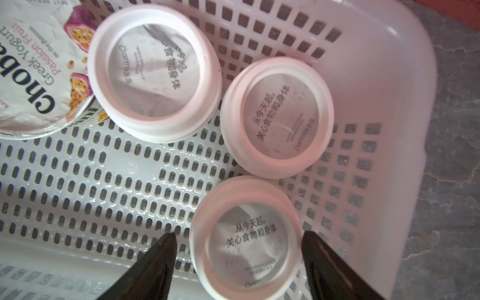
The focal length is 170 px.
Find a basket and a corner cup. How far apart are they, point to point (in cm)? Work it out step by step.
Basket: pixel (405, 90), depth ≈ 9.0 cm
Corner cup: pixel (277, 116), depth ≈ 10.6 cm
Offset in the image plane ≈ 6.6 cm
Depth offset = 10.6 − 9.0 = 1.6 cm
Total distance = √(offset in the image plane² + depth offset²) = √(6.6² + 1.6²) = 6.8 cm
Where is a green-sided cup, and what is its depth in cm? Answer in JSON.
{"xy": [42, 67], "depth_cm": 10.6}
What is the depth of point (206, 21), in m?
0.11
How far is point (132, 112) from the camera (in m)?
0.09
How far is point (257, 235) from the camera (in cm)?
9.8
